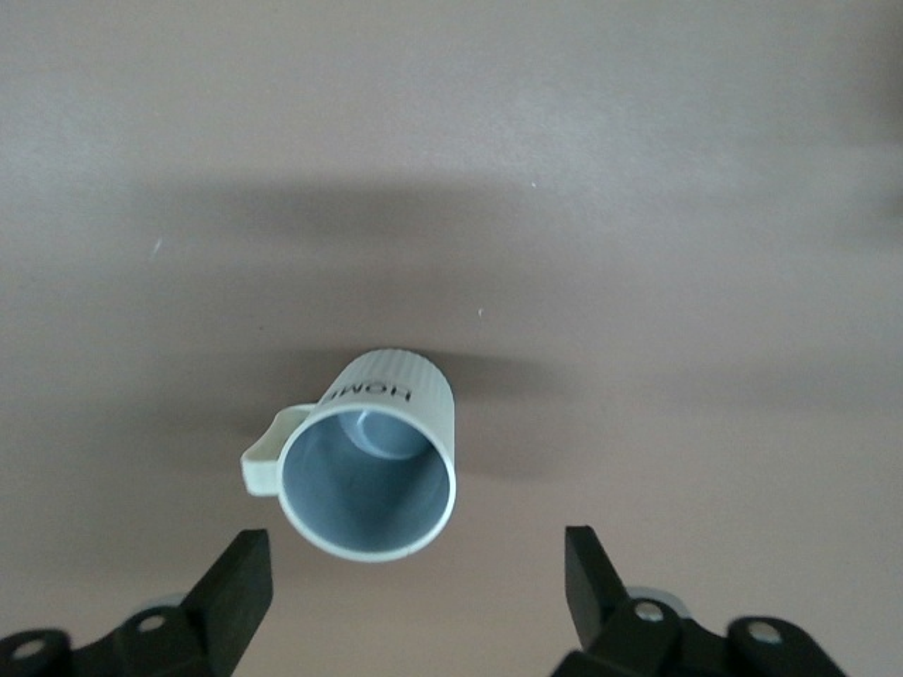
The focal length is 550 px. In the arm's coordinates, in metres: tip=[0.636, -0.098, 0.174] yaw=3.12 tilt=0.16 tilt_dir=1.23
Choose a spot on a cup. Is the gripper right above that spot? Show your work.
Cup: at (356, 464)
Spot straight below the gripper: (448, 363)
Error right in the image ≈ -0.055 m
Error up in the image ≈ -0.056 m
Image right, in the arm's axes = (cos(yaw), sin(yaw)) = (cos(3.12), sin(3.12)) = (-1.000, 0.022)
Image up, in the arm's axes = (-sin(yaw), cos(yaw)) = (-0.022, -1.000)
Move = error right × image right + error up × image up = -0.055 × (-1.000, 0.022) + (-0.056) × (-0.022, -1.000) = (0.056, 0.055) m
New position = tip + move = (0.636, -0.098) + (0.056, 0.055) = (0.692, -0.043) m
Distance to move = √(0.056² + 0.055²) = 0.078 m
Lined up (within 0.02 m)? 0.078 ≥ 0.02, so no
